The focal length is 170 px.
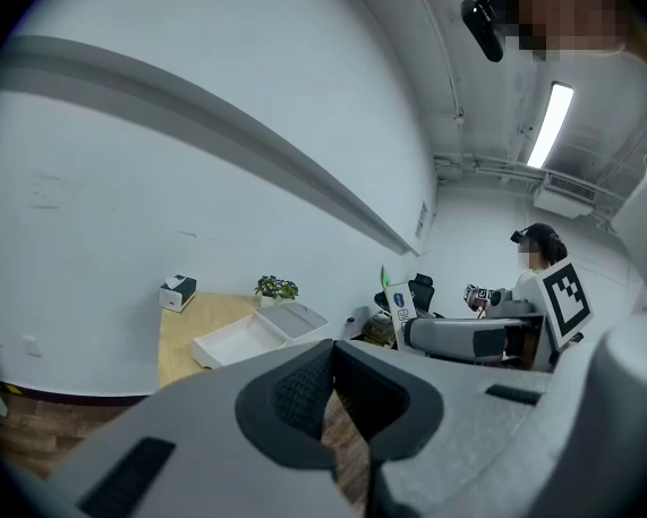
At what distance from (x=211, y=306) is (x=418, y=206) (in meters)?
2.50

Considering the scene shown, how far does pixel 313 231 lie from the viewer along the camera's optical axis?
3.536 ft

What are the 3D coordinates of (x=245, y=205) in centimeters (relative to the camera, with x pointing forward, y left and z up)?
(73.1, 36.0, 24.5)

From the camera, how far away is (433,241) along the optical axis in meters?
2.80

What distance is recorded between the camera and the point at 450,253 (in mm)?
2598

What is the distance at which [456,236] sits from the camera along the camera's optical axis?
257.1cm

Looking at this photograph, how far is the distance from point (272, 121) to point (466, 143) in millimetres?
2648

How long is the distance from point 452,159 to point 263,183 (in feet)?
9.62

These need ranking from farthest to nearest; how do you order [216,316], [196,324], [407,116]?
[407,116] → [216,316] → [196,324]

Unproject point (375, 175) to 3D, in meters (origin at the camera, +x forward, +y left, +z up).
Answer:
(1.149, -0.380, 0.619)

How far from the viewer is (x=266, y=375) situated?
67 millimetres

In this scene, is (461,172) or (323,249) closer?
(323,249)

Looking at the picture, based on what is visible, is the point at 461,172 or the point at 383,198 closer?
the point at 383,198

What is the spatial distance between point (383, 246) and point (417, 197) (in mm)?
852

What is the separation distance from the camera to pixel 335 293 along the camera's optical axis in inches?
56.95

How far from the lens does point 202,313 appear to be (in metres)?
0.53

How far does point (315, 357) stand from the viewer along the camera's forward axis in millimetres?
86

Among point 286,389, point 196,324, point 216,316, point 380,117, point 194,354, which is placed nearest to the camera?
point 286,389

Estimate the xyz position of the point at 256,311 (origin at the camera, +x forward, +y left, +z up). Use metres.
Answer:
(0.553, 0.230, -0.179)

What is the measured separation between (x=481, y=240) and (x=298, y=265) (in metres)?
3.14

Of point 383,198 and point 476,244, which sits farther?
point 476,244

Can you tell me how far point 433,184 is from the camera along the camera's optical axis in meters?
2.52

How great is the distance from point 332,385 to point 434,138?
299.3 centimetres
